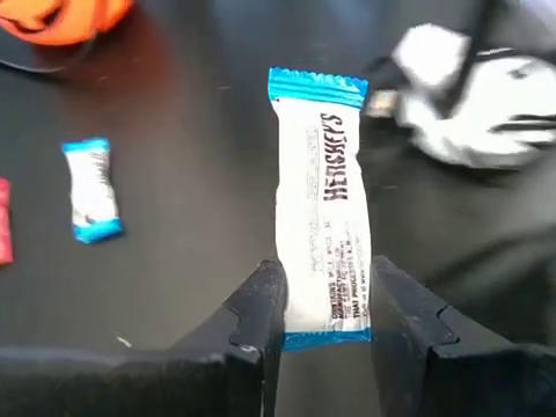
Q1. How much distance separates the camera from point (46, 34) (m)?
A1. 0.367 meters.

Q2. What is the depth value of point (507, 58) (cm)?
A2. It's 32.4 centimeters away.

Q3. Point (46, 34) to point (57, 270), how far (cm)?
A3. It comes to 24.2 centimeters.

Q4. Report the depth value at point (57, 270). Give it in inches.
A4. Point (57, 270) sits about 11.4 inches away.

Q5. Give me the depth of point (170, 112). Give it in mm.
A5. 355 millimeters from the camera.

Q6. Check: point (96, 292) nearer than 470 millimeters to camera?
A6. yes

